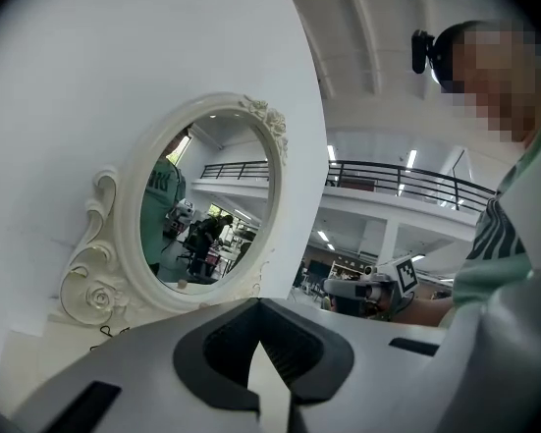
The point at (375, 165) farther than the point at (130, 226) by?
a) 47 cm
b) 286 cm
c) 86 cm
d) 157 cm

b

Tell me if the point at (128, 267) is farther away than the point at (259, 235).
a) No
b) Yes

a

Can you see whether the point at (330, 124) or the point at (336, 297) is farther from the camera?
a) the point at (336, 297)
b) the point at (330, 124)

b

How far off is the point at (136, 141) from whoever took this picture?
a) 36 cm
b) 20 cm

b

